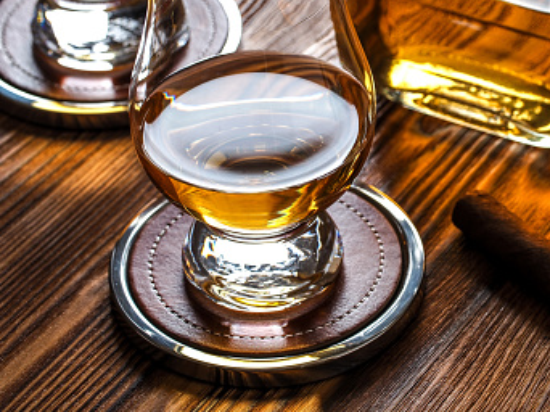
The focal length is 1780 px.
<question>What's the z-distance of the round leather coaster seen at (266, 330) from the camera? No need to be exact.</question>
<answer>~0.48 m</answer>
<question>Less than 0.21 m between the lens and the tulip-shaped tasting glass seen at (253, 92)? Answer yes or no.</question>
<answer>no</answer>
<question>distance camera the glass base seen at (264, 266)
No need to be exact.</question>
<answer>~0.48 m</answer>
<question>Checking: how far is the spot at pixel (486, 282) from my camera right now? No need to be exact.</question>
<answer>~0.50 m</answer>
